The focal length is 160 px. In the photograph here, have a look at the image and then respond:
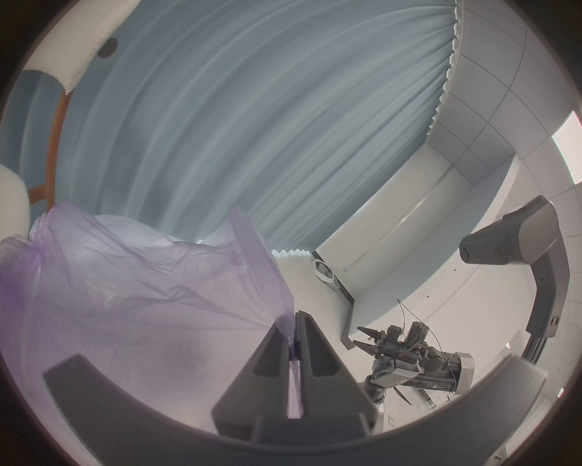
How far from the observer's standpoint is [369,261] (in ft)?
6.90

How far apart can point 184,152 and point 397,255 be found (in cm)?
248.1

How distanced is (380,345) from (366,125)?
3.747 ft

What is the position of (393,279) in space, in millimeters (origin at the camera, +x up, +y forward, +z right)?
(-577, 1702, 1271)

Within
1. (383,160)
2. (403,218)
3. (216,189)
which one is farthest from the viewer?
(403,218)

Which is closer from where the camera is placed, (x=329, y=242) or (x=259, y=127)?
(x=259, y=127)

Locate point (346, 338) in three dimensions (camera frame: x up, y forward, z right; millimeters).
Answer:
(-969, 1238, 515)

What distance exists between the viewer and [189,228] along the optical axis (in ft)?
2.29

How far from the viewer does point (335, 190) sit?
1283 mm

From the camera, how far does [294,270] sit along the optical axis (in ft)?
5.40

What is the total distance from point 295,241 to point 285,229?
0.38 metres

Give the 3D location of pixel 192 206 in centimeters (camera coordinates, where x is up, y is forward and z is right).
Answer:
(12.1, 63.8, -44.2)

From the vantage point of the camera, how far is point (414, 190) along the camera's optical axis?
1839 millimetres

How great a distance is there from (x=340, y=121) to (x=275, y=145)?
42.9 centimetres

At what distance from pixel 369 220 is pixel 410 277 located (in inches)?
39.41

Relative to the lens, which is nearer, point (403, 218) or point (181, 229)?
point (181, 229)

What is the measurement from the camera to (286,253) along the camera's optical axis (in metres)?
1.81

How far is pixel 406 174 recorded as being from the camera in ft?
6.13

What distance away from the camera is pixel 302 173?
2.887 ft

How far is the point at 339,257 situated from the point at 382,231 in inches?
28.41

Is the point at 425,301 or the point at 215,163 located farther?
the point at 425,301

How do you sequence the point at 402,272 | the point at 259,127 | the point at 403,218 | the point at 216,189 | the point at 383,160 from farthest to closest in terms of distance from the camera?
the point at 403,218
the point at 402,272
the point at 383,160
the point at 216,189
the point at 259,127

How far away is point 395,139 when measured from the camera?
1.17 meters
